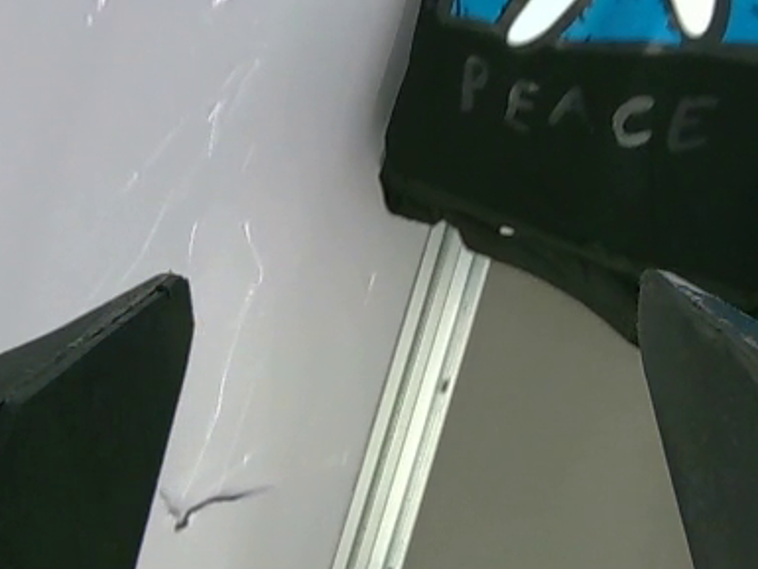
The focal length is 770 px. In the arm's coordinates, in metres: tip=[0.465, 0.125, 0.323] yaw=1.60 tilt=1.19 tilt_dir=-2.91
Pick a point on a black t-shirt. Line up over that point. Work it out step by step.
Black t-shirt: pixel (656, 52)
Where the gripper would land: (673, 361)
Gap right in the image ≈ 0.018 m (measured in the arm's xy plane; from this camera angle, the point appears left of the landing spot)
Gap up in the image ≈ 0.140 m
Image right, in the arm's axes = (cos(yaw), sin(yaw)) = (cos(1.60), sin(1.60)) = (-0.029, 1.000)
Image up, in the arm's axes = (-sin(yaw), cos(yaw)) = (-1.000, -0.029)
Move = gap right × image right + gap up × image up = 0.018 × (-0.029, 1.000) + 0.140 × (-1.000, -0.029) = (-0.141, 0.014) m
Target = tip + move = (0.465, 0.125) + (-0.141, 0.014) = (0.324, 0.139) m
Length of the move = √((-0.141)² + 0.014²) = 0.142 m
Lined up before moving (within 0.02 m)? 0.142 ≥ 0.02, so no
